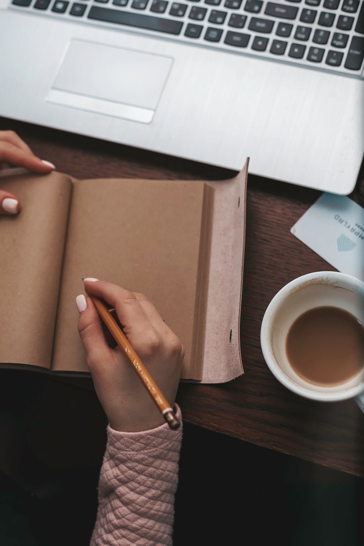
Q1. Could you check which is nearer to the camera, the pencil seen at <136, 363> or the keyboard key seen at <135, 19>?
A1. The pencil

Q2. how long the keyboard key seen at <135, 19> in real life
[cm]
A2. About 12.6 centimeters

Q3. The pencil seen at <136, 363>: how wide (cm)?
A3. About 0.6 centimeters

Q4. Tell me the distance between the pencil seen at <136, 363> and the keyboard key seen at <135, 19>. [cm]
A4. About 35.7 centimeters

